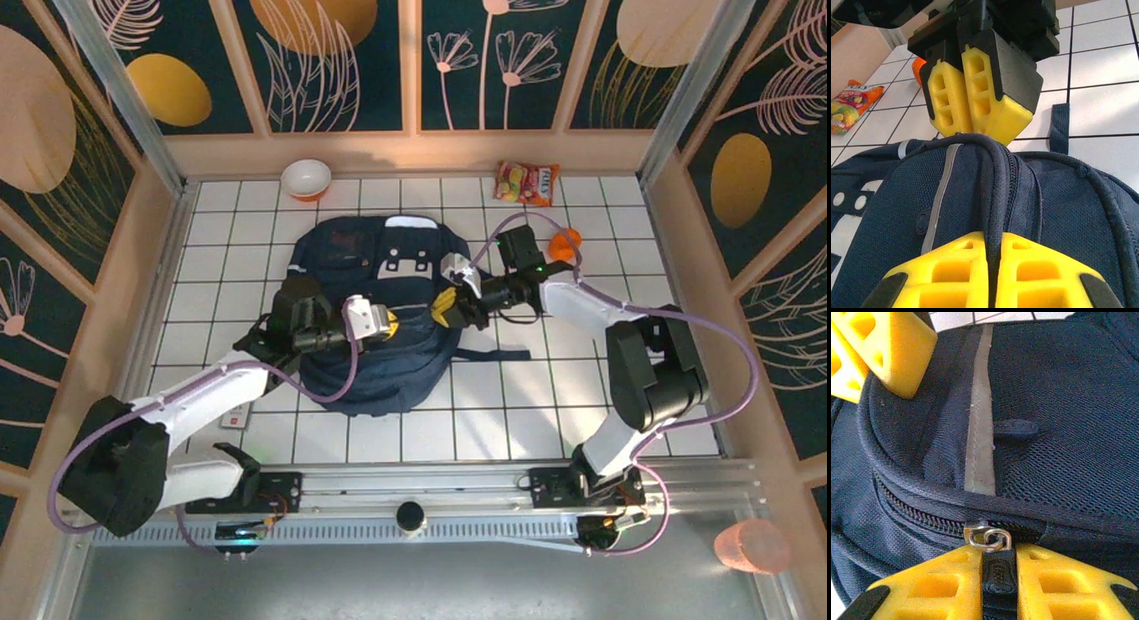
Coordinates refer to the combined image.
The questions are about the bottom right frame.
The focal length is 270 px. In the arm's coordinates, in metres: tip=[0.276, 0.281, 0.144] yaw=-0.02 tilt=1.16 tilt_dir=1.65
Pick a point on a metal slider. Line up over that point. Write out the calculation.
Metal slider: pixel (987, 537)
Where the gripper would land: (997, 557)
Error right in the image ~ 0.000 m
Error up in the image ~ 0.002 m
Image right, in the arm's axes = (cos(yaw), sin(yaw)) = (cos(-0.02), sin(-0.02)) = (1.000, -0.020)
Image up, in the arm's axes = (-sin(yaw), cos(yaw)) = (0.020, 1.000)
Move = error right * image right + error up * image up = 0.000 * (1.000, -0.020) + 0.002 * (0.020, 1.000) = (0.000, 0.002) m
New position = tip + move = (0.276, 0.281) + (0.000, 0.002) = (0.276, 0.283) m
Distance to move = sqrt(0.000**2 + 0.002**2) = 0.002 m
Lined up already (within 0.02 m)? 0.002 < 0.02, so yes
